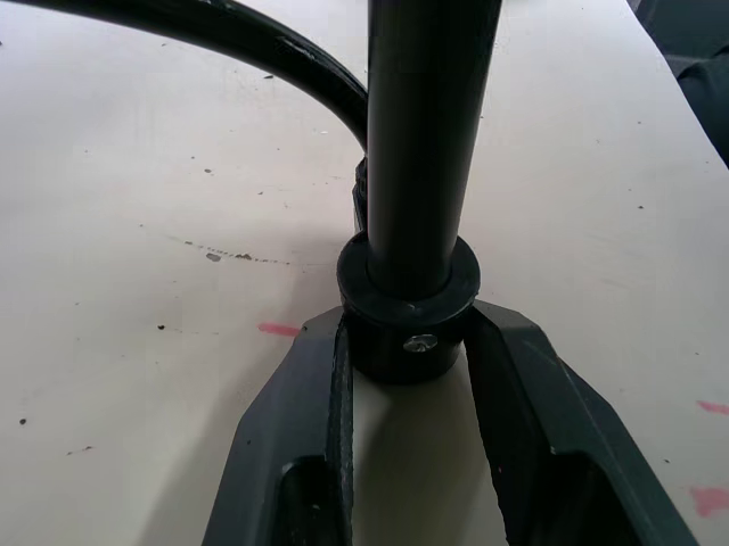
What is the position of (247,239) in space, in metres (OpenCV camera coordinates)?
(-0.034, -0.009, 0.128)

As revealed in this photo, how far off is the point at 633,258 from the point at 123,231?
14.9 cm

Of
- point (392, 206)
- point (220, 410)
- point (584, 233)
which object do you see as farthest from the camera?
point (584, 233)

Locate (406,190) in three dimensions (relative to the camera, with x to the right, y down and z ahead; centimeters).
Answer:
(0.6, -1.2, 6.7)

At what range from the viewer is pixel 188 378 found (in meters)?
0.10

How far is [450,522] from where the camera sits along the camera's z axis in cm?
8.3

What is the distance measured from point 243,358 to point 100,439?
0.03 m

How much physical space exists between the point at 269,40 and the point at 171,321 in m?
0.07

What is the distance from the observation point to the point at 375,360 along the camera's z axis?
90 mm

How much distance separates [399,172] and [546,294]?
0.07m

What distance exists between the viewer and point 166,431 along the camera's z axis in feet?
0.30

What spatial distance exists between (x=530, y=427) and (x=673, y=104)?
0.20 metres

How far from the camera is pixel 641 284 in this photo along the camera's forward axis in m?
0.13

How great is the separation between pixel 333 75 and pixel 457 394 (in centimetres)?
7.0

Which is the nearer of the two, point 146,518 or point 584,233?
point 146,518

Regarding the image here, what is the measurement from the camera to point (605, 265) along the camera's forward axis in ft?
0.43

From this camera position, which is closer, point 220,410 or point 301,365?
point 301,365

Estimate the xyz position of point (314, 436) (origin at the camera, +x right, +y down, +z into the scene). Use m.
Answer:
(-0.007, 0.022, 0.060)

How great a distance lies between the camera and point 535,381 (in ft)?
0.22

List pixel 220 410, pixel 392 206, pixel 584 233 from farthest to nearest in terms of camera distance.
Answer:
pixel 584 233, pixel 220 410, pixel 392 206

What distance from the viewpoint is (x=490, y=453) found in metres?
0.08

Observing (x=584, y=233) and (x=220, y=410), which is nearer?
(x=220, y=410)

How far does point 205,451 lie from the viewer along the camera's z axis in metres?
0.09
